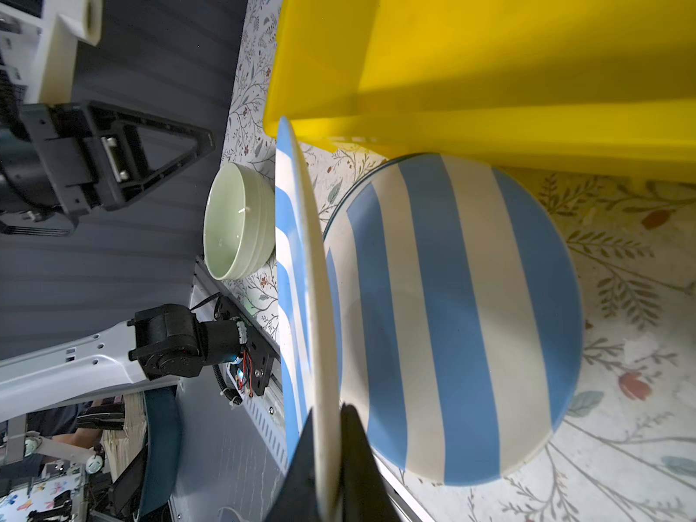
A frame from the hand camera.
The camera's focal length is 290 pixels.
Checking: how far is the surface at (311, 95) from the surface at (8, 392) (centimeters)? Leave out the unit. 44.5
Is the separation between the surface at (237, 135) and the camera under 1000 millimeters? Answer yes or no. yes
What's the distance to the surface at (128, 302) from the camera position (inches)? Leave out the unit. 25.0
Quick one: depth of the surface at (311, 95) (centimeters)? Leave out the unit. 27.4
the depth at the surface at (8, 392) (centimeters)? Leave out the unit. 30.9
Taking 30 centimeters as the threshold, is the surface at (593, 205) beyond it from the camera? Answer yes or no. no
